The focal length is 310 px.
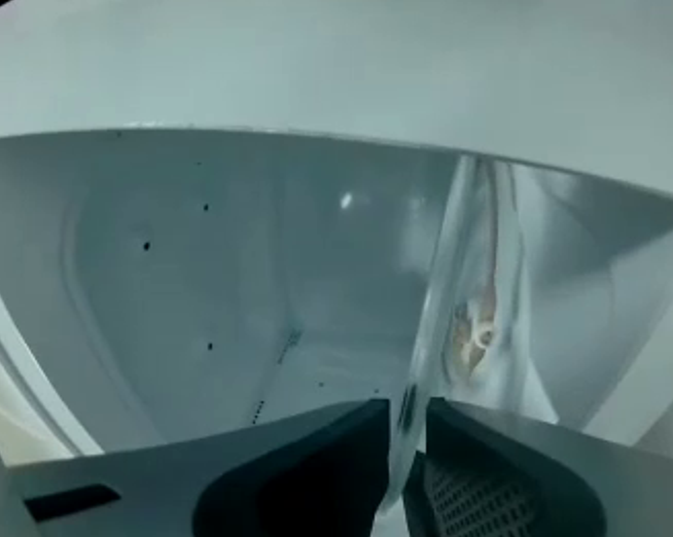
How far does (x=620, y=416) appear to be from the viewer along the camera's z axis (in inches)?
2.12

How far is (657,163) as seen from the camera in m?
0.03

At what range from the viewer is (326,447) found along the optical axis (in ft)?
0.25

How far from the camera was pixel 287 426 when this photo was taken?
0.275 feet

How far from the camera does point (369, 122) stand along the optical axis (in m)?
0.04

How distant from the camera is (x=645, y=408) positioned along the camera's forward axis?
50mm

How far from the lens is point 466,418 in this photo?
82mm

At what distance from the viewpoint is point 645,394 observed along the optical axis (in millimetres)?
49
